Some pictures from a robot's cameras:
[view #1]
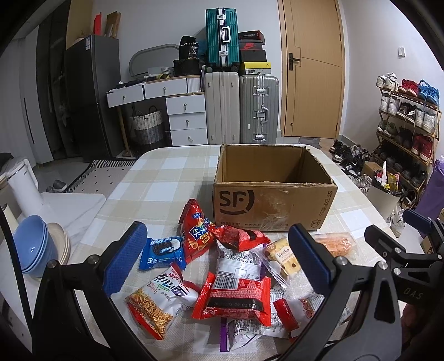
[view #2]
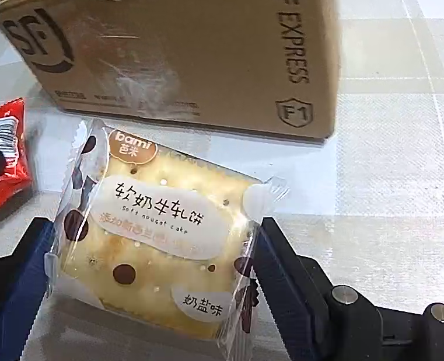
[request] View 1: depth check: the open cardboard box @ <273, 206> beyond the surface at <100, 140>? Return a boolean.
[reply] False
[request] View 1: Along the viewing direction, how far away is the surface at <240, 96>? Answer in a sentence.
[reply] The camera is 1.510 m from the surface at <240, 96>.
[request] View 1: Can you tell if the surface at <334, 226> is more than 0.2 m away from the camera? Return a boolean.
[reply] True
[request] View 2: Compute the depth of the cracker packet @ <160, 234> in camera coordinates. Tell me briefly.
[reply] Roughly 0.114 m.
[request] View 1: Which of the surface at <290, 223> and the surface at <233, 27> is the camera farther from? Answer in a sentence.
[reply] The surface at <233, 27> is farther.
